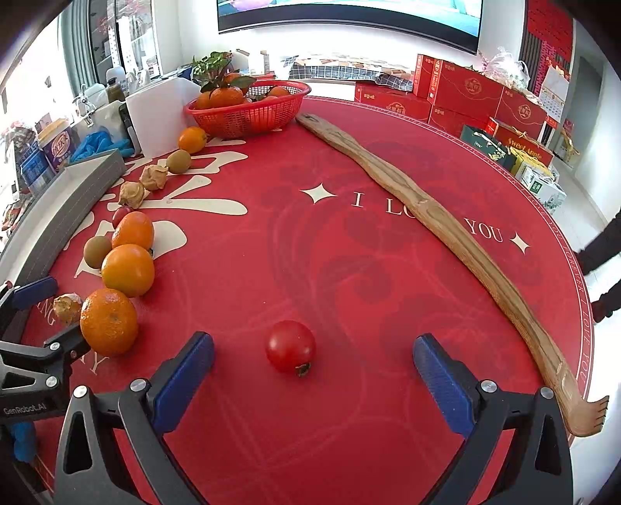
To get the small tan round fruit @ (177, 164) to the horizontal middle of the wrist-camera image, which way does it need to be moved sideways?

right

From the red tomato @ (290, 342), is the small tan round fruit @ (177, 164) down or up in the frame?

up

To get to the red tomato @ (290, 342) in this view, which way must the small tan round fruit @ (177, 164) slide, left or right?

right

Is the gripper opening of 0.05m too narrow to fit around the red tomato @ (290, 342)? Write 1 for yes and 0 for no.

0

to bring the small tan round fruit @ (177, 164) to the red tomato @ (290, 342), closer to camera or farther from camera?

closer

